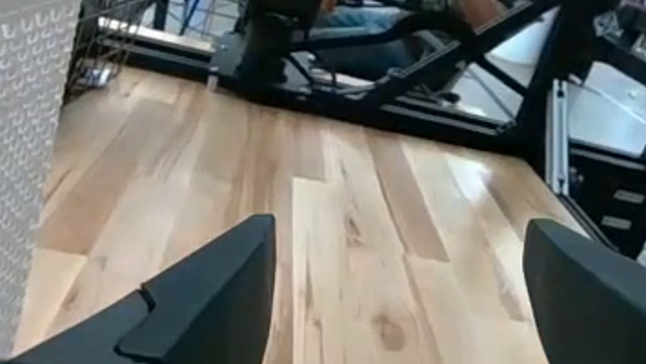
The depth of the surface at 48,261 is 35cm.
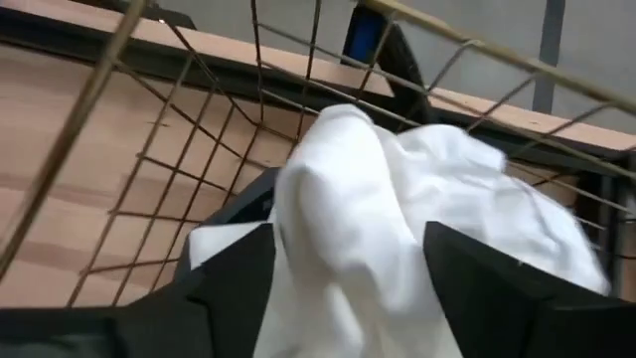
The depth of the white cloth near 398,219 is 11cm.
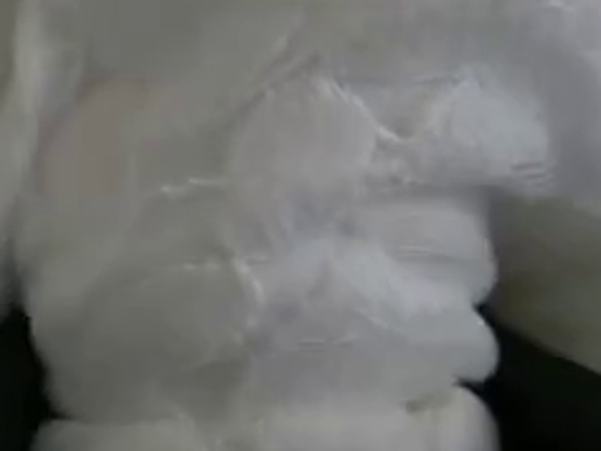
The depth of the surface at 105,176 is 7cm.
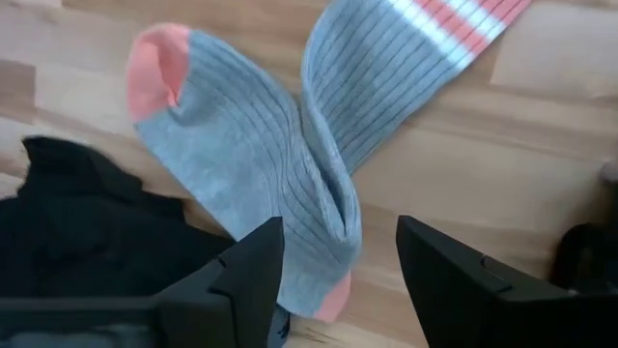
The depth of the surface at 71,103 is 23cm.
